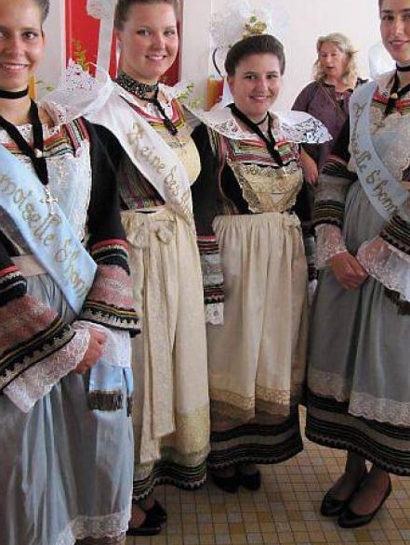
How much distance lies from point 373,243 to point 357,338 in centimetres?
30

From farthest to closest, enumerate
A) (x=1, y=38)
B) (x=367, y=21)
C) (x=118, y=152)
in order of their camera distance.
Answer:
(x=367, y=21), (x=118, y=152), (x=1, y=38)

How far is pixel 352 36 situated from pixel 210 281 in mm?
3574

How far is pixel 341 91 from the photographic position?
3131 mm

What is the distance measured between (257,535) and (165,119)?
1212 mm

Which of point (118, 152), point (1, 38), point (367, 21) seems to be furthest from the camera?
point (367, 21)

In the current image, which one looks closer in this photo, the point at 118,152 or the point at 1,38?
the point at 1,38

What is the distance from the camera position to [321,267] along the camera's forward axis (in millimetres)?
1676

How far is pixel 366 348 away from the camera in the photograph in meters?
1.65

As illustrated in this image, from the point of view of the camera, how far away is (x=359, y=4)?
442 centimetres

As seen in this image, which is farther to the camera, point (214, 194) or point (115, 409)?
point (214, 194)

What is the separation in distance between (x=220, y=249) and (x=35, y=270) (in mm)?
681

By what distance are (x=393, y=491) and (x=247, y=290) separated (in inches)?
35.2

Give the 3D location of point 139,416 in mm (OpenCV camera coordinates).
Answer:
(-169, 372, 1582)

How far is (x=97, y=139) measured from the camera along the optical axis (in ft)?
3.97

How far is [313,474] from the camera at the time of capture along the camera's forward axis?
6.75 feet

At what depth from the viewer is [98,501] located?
1182 mm

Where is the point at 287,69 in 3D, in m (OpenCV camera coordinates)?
(0.64, -1.57, 4.52)

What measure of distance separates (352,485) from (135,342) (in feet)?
2.88

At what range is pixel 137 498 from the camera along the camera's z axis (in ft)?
5.43

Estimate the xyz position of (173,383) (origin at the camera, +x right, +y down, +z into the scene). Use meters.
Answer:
(-0.08, 0.30, 1.62)

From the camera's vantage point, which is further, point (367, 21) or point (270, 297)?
point (367, 21)

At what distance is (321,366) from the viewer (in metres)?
1.76
